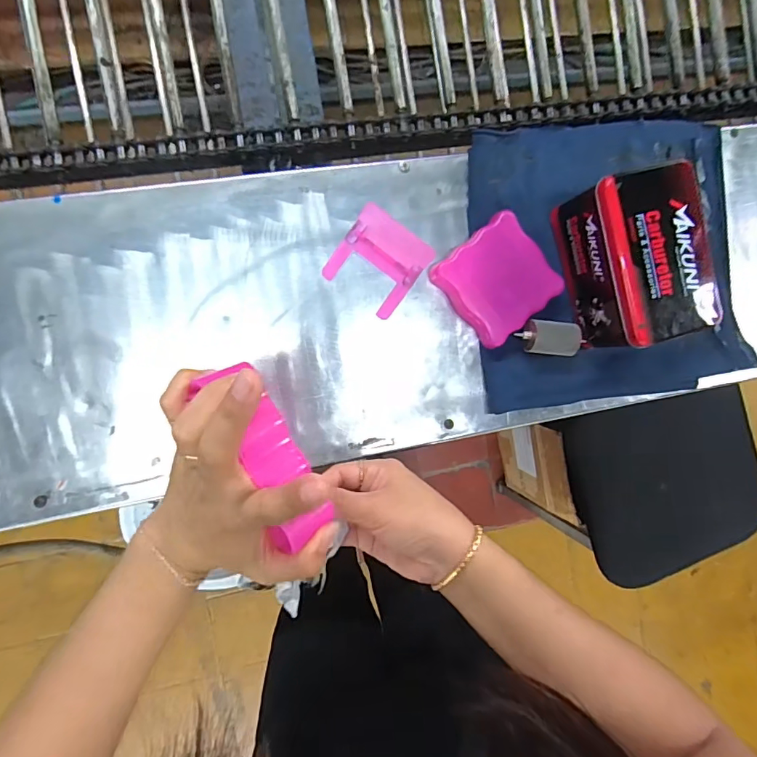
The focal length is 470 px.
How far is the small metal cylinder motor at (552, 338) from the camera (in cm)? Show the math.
Edges: (512, 335), (584, 341)
Real size ≈ 7.6 cm
Size in the image = sqrt((584 - 512)^2 + (341 - 335)^2) = 72 px
Depth = focal length * real size / size in the image = 470 * 7.6 / 72 = 49.6 cm
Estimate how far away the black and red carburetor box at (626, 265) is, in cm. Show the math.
Edges: (613, 175), (653, 345)
Real size ≈ 17.6 cm
Size in the image = sqrt((653 - 613)^2 + (345 - 175)^2) = 175 px
Depth = focal length * real size / size in the image = 470 * 17.6 / 175 = 47.3 cm
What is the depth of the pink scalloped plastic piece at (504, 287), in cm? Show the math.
Edges: (457, 314), (539, 248)
Real size ≈ 11.2 cm
Size in the image = sqrt((539 - 457)^2 + (314 - 248)^2) = 105 px
Depth = focal length * real size / size in the image = 470 * 11.2 / 105 = 50.1 cm
